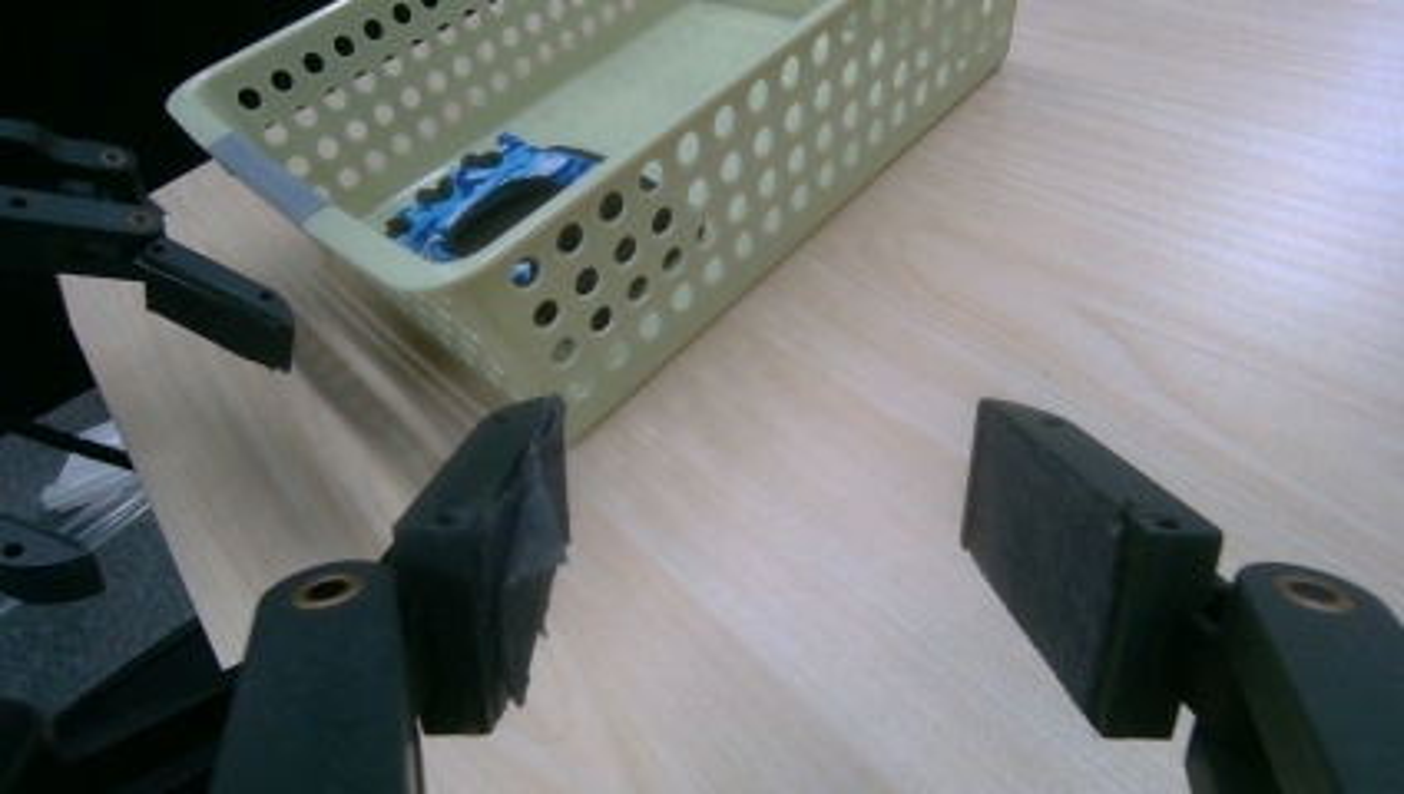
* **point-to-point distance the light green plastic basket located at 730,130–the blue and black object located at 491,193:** 11.9 cm.
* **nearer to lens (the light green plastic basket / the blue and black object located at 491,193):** The light green plastic basket.
